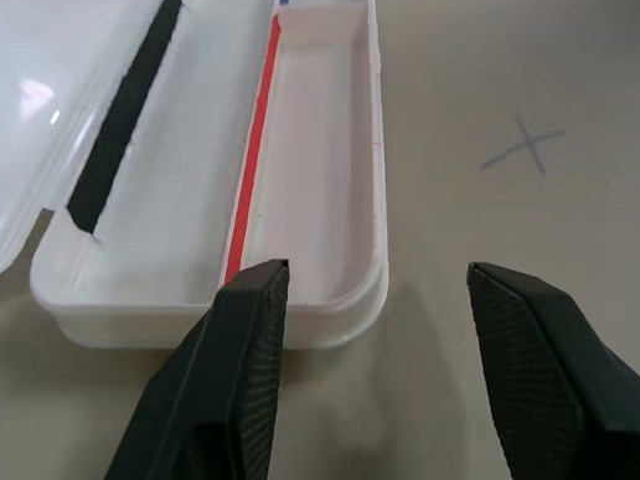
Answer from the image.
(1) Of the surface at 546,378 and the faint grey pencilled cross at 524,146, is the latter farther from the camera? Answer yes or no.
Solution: Yes.
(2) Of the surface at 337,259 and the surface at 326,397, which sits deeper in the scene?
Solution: The surface at 337,259.
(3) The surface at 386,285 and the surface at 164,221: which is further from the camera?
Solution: The surface at 164,221.
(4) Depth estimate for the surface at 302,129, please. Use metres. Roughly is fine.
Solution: 0.17 m.
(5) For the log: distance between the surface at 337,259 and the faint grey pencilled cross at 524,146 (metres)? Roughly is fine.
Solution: 0.08 m.
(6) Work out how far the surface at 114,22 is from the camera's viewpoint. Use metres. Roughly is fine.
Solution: 0.17 m.
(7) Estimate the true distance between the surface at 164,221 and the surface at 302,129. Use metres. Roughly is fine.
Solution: 0.06 m.
